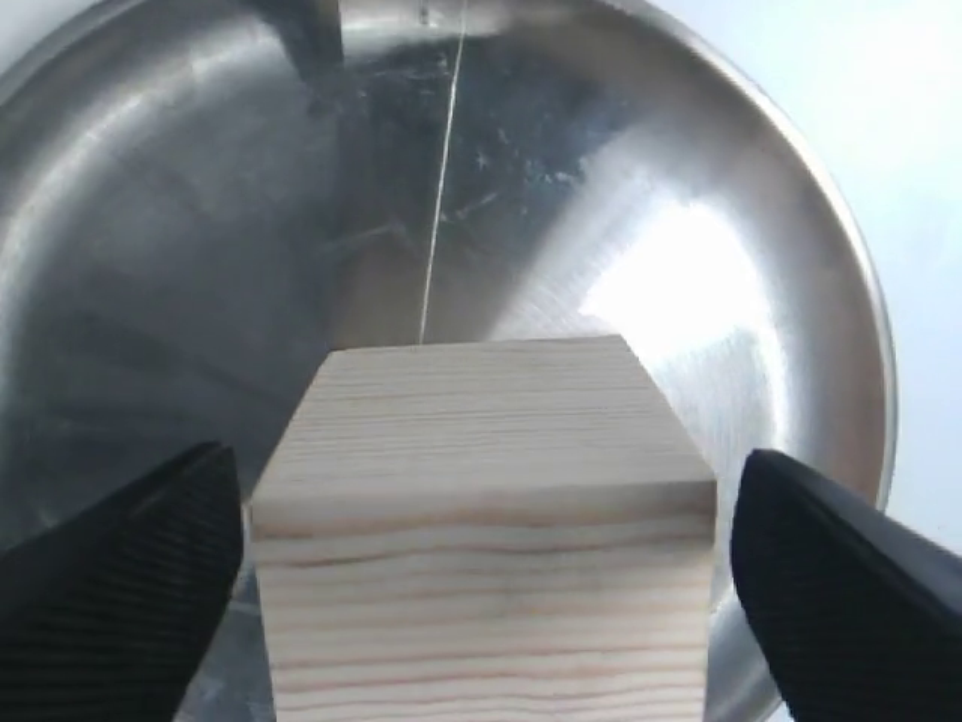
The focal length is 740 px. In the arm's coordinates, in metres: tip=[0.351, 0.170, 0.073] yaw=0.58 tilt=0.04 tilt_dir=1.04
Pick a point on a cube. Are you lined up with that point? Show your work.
Cube: at (481, 527)
Spot straight below the gripper: (488, 538)
Offset right in the picture: about -0.002 m
Offset up in the picture: about 0.008 m
Picture right, in the arm's axes = (cos(yaw), sin(yaw)) = (cos(0.58), sin(0.58)) = (0.836, 0.548)
Picture up, in the arm's axes = (-sin(yaw), cos(yaw)) = (-0.548, 0.836)
Move = offset right * picture right + offset up * picture up = -0.002 * (0.836, 0.548) + 0.008 * (-0.548, 0.836) = (-0.006, 0.006) m
New position = tip + move = (0.351, 0.170) + (-0.006, 0.006) = (0.345, 0.176) m
Length of the move = sqrt((-0.006)^2 + 0.006^2) = 0.008 m
Lined up (within 0.02 m)? 0.008 < 0.02, so yes
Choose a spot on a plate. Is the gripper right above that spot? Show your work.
Plate: at (182, 226)
Spot straight below the gripper: (488, 538)
Offset right in the picture: about -0.071 m
Offset up in the picture: about 0.034 m
Picture right, in the arm's axes = (cos(yaw), sin(yaw)) = (cos(0.58), sin(0.58)) = (0.836, 0.548)
Picture up, in the arm's axes = (-sin(yaw), cos(yaw)) = (-0.548, 0.836)
Move = offset right * picture right + offset up * picture up = -0.071 * (0.836, 0.548) + 0.034 * (-0.548, 0.836) = (-0.078, -0.010) m
New position = tip + move = (0.351, 0.170) + (-0.078, -0.010) = (0.273, 0.160) m
Length of the move = sqrt((-0.078)^2 + (-0.010)^2) = 0.079 m
Lined up (within 0.02 m)? 0.079 >= 0.02, so no
